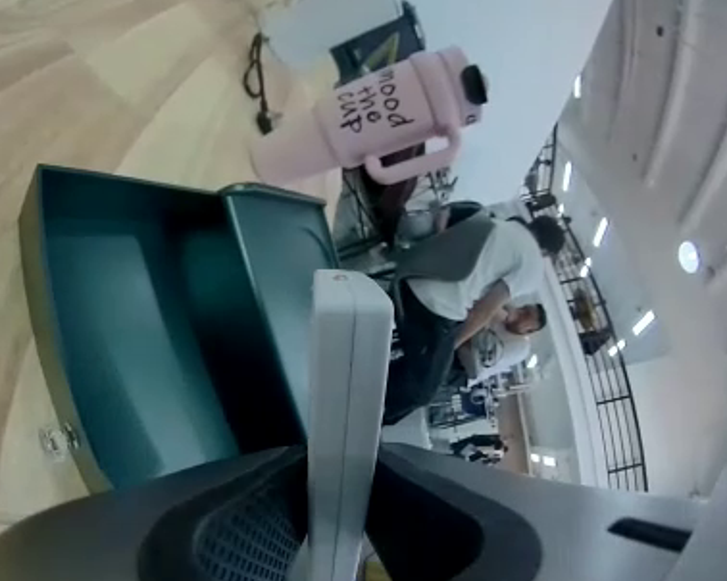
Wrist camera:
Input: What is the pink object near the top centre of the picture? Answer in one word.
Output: Tumbler
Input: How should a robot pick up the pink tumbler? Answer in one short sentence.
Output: Grip it by its handle or around its body and keep it upright in case there is liquid inside.
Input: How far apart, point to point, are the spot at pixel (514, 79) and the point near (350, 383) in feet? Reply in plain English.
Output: Approximately 14.4 feet.
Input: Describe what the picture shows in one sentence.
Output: A gripper holds a slim white object by an open green box on a wooden surface, with a pink handled cup nearby and people in a large bright room behind.
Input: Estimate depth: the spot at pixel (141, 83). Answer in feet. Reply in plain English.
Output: Around 0.6 feet.
